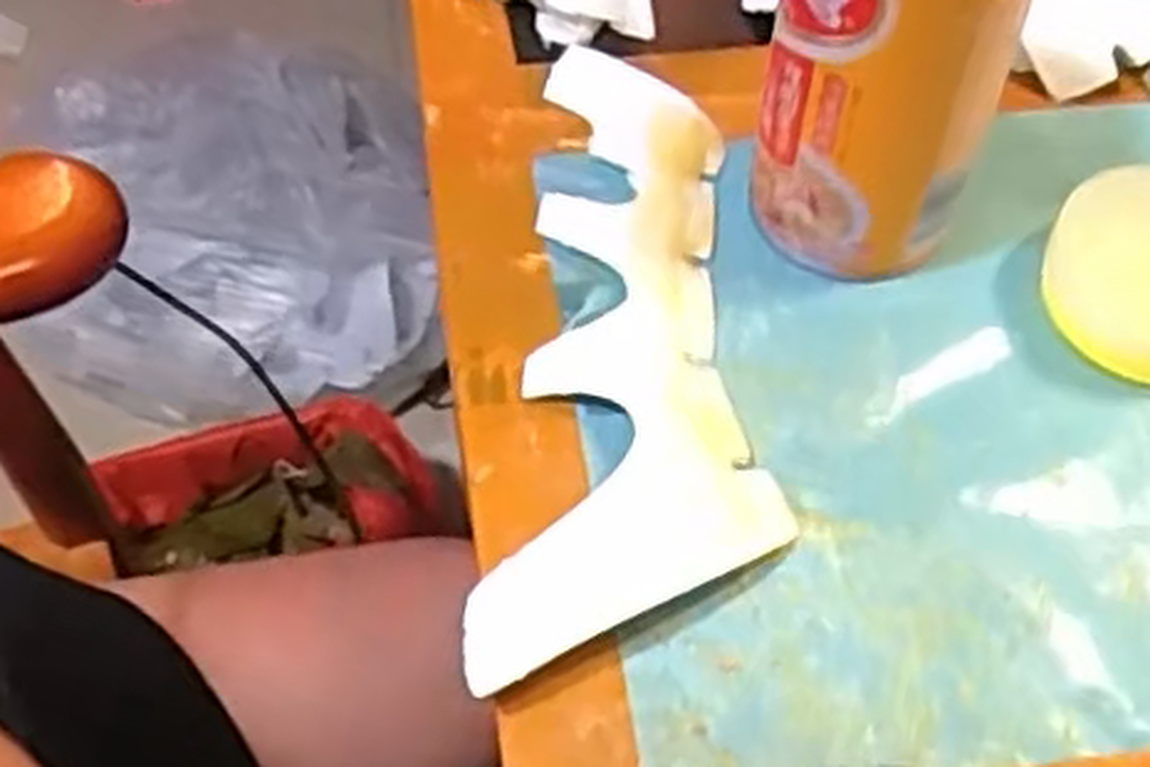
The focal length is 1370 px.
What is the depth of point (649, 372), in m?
0.383
